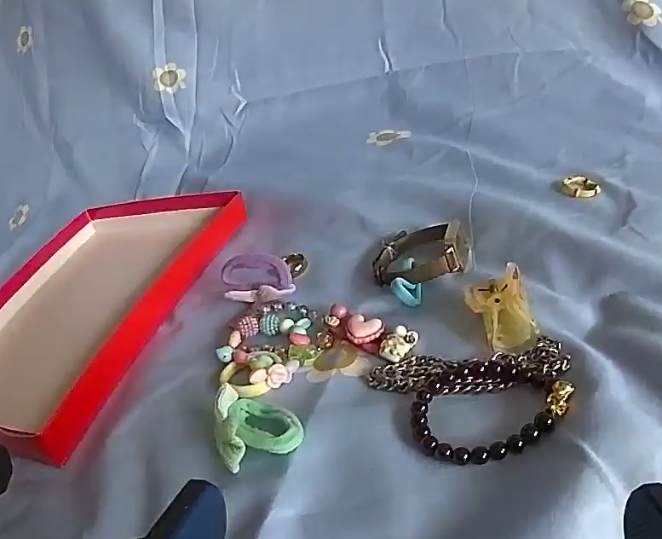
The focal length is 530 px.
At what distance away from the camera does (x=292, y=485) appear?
20.3 centimetres

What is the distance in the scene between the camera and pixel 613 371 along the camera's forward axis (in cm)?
21.1

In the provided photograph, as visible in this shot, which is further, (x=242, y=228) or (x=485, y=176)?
(x=242, y=228)

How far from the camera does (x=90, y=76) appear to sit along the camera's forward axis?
677mm

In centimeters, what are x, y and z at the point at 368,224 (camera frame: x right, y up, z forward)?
(2.7, 3.3, 38.8)

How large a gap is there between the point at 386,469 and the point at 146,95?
2.029ft

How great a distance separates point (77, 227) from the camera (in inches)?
20.81

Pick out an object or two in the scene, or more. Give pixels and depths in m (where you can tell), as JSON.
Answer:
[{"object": "gold ring", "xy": [578, 186]}, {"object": "blue bedspread", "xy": [580, 53], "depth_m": 0.499}, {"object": "dark bead bracelet", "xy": [481, 429]}]

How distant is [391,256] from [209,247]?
0.158m

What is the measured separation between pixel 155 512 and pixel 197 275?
224 millimetres

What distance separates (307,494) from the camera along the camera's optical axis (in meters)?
0.199

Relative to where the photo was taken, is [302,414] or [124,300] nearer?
[302,414]

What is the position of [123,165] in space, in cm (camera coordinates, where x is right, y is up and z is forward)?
(-28.6, 14.7, 67.0)

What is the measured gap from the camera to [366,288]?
1.078 feet

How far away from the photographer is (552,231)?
30.3cm

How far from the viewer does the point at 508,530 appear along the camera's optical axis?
15.7 cm

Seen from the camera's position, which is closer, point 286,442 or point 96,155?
point 286,442

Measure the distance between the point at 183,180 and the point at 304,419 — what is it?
45.5 cm
